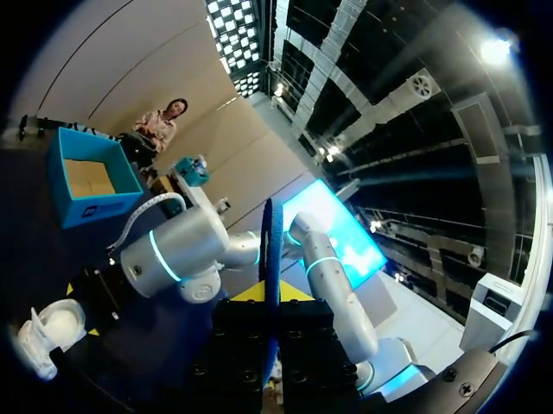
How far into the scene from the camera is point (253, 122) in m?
2.341

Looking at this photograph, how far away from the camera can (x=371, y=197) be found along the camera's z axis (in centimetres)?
557.0

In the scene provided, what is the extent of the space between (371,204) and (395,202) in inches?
46.66

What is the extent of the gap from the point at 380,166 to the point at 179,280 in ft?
17.314

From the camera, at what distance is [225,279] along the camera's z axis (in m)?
2.175

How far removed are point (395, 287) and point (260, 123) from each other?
3243 millimetres

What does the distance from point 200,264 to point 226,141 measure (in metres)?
2.366

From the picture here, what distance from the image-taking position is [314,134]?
19.416 feet

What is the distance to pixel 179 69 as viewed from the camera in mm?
1414

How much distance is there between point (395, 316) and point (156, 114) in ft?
12.714

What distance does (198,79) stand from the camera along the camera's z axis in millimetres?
1740

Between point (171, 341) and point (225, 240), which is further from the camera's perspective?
point (171, 341)

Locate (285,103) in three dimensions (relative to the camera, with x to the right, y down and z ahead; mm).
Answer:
(394, -3958, 5888)

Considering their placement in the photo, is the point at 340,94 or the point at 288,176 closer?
the point at 288,176

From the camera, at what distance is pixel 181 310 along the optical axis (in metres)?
0.571

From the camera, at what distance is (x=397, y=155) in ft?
11.421

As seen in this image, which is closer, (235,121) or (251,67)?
(235,121)

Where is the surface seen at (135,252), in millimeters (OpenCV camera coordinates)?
(-215, 63, 217)

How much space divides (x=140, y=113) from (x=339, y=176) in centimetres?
633.3

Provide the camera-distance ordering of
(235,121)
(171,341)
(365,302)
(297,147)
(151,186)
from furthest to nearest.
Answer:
1. (297,147)
2. (235,121)
3. (365,302)
4. (151,186)
5. (171,341)

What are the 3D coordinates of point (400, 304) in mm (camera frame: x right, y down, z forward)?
(1837, 1357, 1950)

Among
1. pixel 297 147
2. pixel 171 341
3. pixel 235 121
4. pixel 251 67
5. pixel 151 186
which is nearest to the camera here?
pixel 171 341

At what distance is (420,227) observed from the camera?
4173mm
